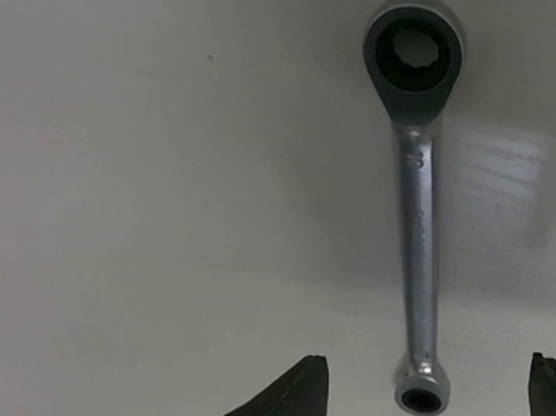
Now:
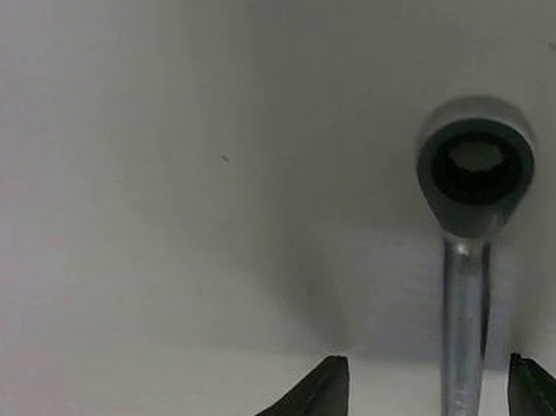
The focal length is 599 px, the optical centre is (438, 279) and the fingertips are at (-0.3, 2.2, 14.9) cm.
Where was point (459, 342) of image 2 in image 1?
[417, 238]
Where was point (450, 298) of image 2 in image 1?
[407, 191]
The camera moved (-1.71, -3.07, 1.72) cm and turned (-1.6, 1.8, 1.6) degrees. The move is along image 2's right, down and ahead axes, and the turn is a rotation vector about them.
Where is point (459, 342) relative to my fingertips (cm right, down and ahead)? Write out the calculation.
In image 1: (417, 238)
Lens distortion: small
With the camera's turn undone = (417, 238) rotated by (1.6, -1.8, -1.6) degrees = (397, 222)
Shift in y = 222 − 342 = -120 px
Pixels from centre = 222 − 279 = -57 px
Depth = (focal length × move down − pixels from centre × move ahead) ÷ shift = (599 × (-3.07) − (-57) × 1.72) ÷ (-120) = (-1838.93 − (-98.04)) ÷ (-120) = -1740.89 ÷ (-120) = 14.5 cm
Right of the camera = (x − centre x) × depth ÷ focal length = (459 − 438) × 14.5 ÷ 599 = 0.5 cm
Down from the camera = (y − centre y) × depth ÷ focal length = (342 − 279) × 14.5 ÷ 599 = 1.5 cm
From the fingertips = (right, down, depth) − fingertips = (0.5, 1.5, 14.5) − (-0.3, 2.2, 14.9) = (0.8, -0.7, -0.4) cm
Between the fingers? yes
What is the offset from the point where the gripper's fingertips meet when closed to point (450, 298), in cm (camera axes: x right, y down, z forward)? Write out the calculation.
In image 1: (407, 191)
Lens distortion: small
With the camera's turn undone = (407, 191) rotated by (1.6, -1.8, -1.6) degrees = (385, 175)
Shift in y = 175 − 298 = -123 px
Pixels from centre = 175 − 279 = -104 px
Depth = (focal length × move down − pixels from centre × move ahead) ÷ shift = (599 × (-3.07) − (-104) × 1.72) ÷ (-123) = (-1838.93 − (-178.88)) ÷ (-123) = -1660.05 ÷ (-123) = 13.5 cm
Right of the camera = (x − centre x) × depth ÷ focal length = (450 − 438) × 13.5 ÷ 599 = 0.3 cm
Down from the camera = (y − centre y) × depth ÷ focal length = (298 − 279) × 13.5 ÷ 599 = 0.4 cm
From the fingertips = (right, down, depth) − fingertips = (0.3, 0.4, 13.5) − (-0.3, 2.2, 14.9) = (0.6, -1.8, -1.4) cm
Between the fingers? no
